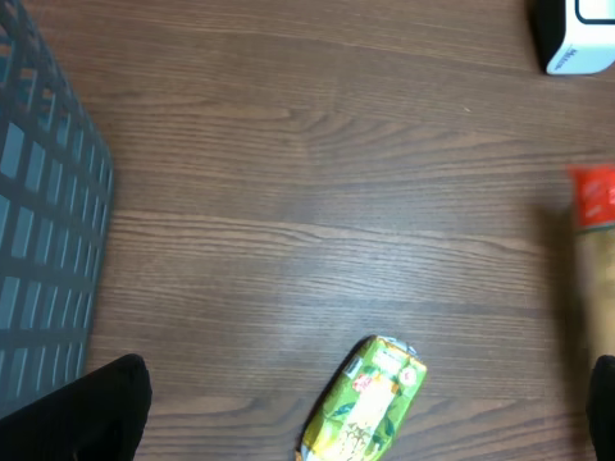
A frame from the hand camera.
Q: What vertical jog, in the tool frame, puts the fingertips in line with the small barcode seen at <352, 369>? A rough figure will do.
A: Down: 19 centimetres.
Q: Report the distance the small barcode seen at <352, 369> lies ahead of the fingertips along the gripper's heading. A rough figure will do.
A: 20 centimetres.
